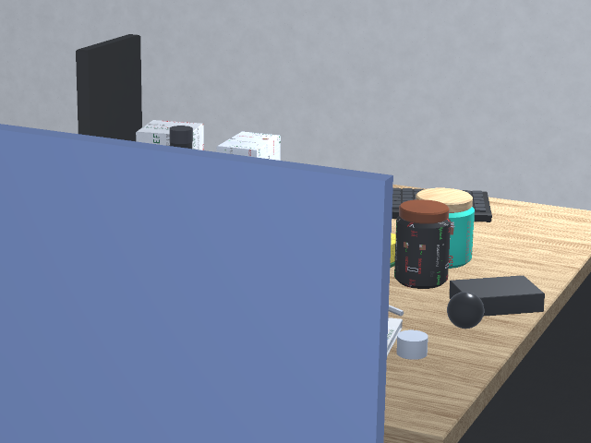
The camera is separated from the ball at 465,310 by 5.8 feet.
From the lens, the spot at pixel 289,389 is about 4.2 feet away.
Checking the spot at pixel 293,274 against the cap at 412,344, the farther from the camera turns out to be the cap at 412,344.
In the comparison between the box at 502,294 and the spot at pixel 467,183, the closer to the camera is the box at 502,294.
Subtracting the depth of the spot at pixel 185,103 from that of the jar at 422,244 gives -12.9 feet.
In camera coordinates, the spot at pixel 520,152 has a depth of 17.3 feet.
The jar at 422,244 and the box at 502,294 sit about 0.4 feet from each other.
